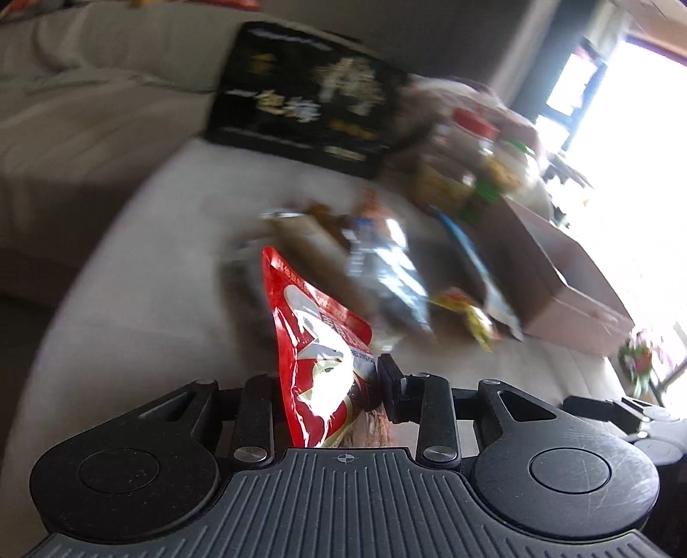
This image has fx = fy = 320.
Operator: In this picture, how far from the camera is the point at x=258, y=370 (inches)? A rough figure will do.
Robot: 7 in
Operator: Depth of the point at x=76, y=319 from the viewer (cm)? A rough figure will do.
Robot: 14 cm
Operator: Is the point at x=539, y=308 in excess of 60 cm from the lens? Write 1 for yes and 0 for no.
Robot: 0
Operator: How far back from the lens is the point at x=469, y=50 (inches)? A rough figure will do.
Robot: 30 in
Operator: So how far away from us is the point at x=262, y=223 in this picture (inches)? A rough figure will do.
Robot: 10 in
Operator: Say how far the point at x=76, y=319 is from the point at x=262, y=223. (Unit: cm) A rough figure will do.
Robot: 17 cm
